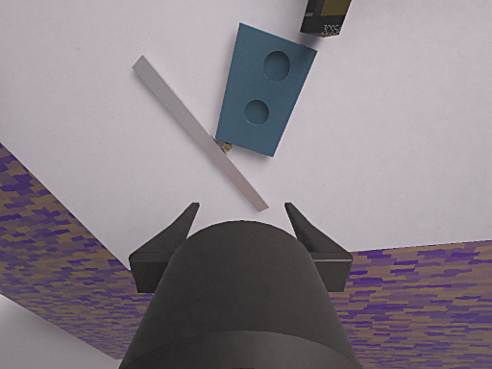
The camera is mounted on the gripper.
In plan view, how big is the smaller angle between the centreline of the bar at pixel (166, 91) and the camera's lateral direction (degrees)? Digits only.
54
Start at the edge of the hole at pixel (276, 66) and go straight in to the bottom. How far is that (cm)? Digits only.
0.4
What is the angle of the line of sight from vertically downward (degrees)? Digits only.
35
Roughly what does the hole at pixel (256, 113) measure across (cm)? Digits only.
2.6
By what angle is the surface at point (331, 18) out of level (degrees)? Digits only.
67
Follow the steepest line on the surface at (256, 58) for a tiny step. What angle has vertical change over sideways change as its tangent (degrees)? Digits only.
0
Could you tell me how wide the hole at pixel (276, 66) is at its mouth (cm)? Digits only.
2.4
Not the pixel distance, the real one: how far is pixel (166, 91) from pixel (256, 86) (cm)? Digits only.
9.4
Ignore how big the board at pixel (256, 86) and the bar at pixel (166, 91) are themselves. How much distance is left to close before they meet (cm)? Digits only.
0.5
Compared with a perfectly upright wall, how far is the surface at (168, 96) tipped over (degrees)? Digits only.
89
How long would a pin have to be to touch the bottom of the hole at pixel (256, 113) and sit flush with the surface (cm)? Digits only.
0.4
